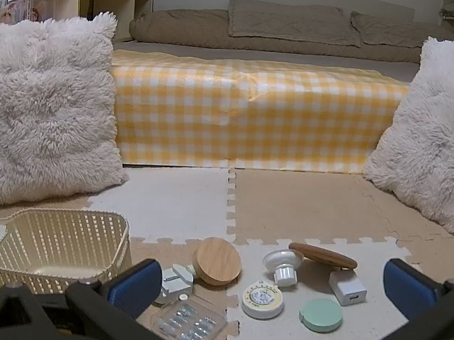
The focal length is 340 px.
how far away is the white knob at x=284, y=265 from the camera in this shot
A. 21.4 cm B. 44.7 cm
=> B
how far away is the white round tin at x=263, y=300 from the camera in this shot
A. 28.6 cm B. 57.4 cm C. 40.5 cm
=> C
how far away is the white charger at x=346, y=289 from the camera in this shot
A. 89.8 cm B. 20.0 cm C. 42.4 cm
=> C
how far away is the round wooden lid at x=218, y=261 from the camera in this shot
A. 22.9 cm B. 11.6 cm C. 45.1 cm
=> C
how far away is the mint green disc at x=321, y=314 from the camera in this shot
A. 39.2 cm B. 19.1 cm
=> A
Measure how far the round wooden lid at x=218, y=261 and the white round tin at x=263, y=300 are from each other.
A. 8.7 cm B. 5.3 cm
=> A
